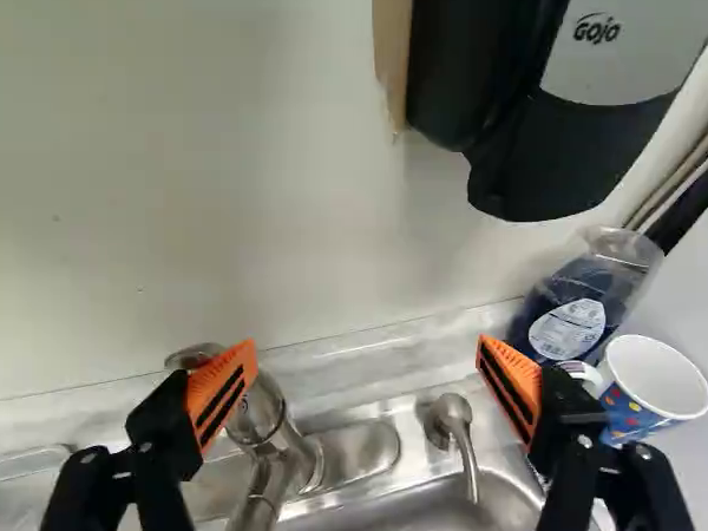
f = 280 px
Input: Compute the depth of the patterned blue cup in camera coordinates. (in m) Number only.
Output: 0.242
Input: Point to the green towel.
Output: not in frame
